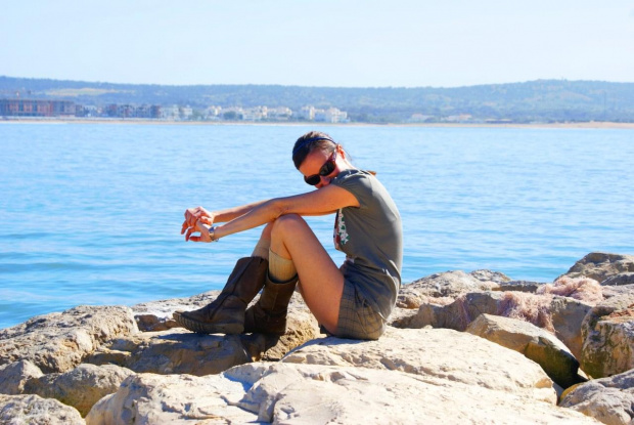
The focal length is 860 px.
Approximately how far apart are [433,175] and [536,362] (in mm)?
27192

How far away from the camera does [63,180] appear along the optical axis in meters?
26.2

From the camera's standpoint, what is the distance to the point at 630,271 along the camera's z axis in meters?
7.35

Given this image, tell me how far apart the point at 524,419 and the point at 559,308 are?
2.38 m

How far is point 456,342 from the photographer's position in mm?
3955

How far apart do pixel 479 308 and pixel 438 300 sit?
62 centimetres

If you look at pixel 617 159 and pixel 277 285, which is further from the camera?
pixel 617 159

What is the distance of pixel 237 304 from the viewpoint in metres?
4.23

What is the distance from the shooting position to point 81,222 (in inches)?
639

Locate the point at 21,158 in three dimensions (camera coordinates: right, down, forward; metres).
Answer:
(-13.38, -2.46, 38.78)

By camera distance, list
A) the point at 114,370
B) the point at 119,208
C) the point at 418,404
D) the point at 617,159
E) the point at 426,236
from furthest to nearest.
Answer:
1. the point at 617,159
2. the point at 119,208
3. the point at 426,236
4. the point at 114,370
5. the point at 418,404

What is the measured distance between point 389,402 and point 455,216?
1573 centimetres

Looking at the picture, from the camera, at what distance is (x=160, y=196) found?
21734 mm

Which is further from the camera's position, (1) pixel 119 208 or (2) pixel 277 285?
(1) pixel 119 208

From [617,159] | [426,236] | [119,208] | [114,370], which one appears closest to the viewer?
[114,370]

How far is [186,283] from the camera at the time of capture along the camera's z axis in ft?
35.9

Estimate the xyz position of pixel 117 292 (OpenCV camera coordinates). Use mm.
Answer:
(-2422, 966, 10359)

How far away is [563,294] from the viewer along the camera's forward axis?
6039mm

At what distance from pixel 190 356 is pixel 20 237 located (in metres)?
11.1

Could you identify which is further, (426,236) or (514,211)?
(514,211)

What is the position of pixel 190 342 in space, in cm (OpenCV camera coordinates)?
(-62, 64, 421)

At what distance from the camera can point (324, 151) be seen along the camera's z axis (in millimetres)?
4117

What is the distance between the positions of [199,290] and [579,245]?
23.8 ft
